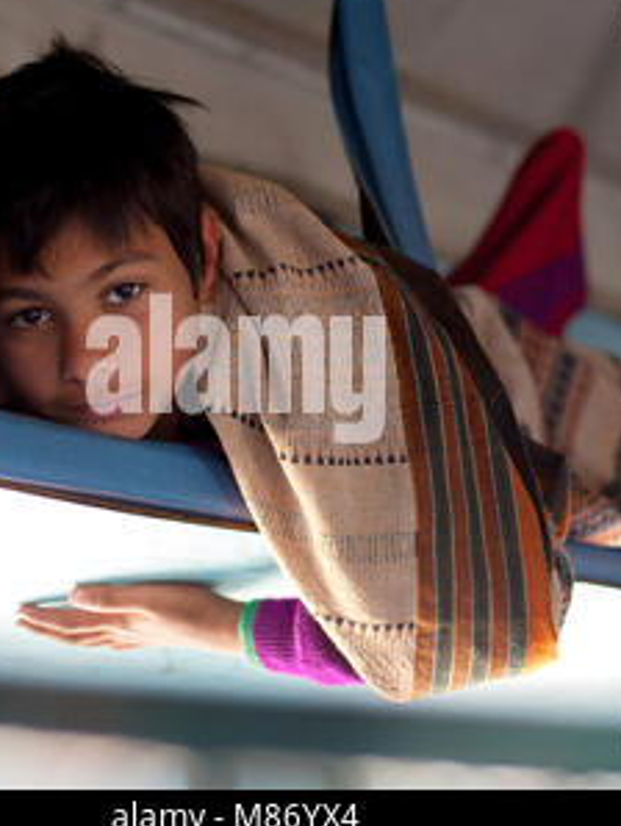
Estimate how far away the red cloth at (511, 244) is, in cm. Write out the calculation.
Edge pixels: (582, 136), (484, 290)
Physical size ≈ 17.2 cm
Size in pixels = sqrt((582 - 484)^2 + (290 - 136)^2) = 183 px
Focal length ≈ 1460 px
Distance = focal length * physical size / size in pixels = 1460 * 17.2 / 183 = 137.2 cm
